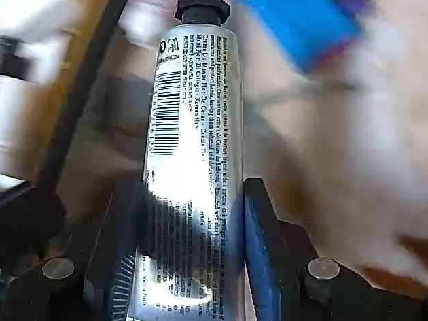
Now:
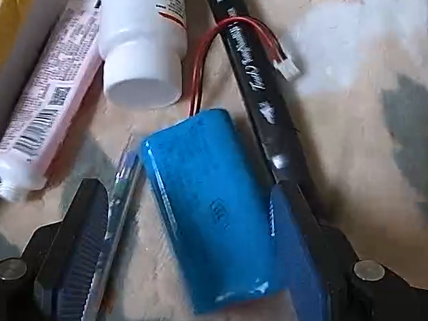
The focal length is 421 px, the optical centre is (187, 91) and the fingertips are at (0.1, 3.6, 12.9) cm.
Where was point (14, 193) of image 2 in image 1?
[150, 40]
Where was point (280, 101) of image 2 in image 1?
out of view
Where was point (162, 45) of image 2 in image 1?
out of view
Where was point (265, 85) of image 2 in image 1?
out of view
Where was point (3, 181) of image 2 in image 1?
[140, 34]
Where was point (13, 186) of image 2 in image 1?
[149, 34]
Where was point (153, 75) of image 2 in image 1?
out of view
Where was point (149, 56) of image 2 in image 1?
out of view
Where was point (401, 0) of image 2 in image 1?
out of view
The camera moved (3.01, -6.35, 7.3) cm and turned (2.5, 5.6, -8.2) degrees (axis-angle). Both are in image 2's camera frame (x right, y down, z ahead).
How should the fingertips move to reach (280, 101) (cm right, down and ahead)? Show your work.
In image 1: out of view, so can't triangulate
Depth ≈ 13.8 cm
Right of the camera = (x - centre x) · depth / focal length = (280 - 187) · 13.8 / 421 = 3.0 cm
Down from the camera = (y - centre y) · depth / focal length = (101 - 91) · 13.8 / 421 = 0.3 cm
Offset = (right, down, depth) - fingertips = (3.0, 0.3, 13.8) - (0.1, 3.6, 12.9) = (2.9, -3.3, 0.9) cm
Between the fingers? no
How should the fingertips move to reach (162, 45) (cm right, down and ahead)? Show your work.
In image 1: out of view, so can't triangulate
Depth ≈ 15.2 cm
Right of the camera = (x - centre x) · depth / focal length = (162 - 187) · 15.2 / 421 = -0.9 cm
Down from the camera = (y - centre y) · depth / focal length = (45 - 91) · 15.2 / 421 = -1.7 cm
Offset = (right, down, depth) - fingertips = (-0.9, -1.7, 15.2) - (0.1, 3.6, 12.9) = (-1.0, -5.3, 2.3) cm
Between the fingers? no
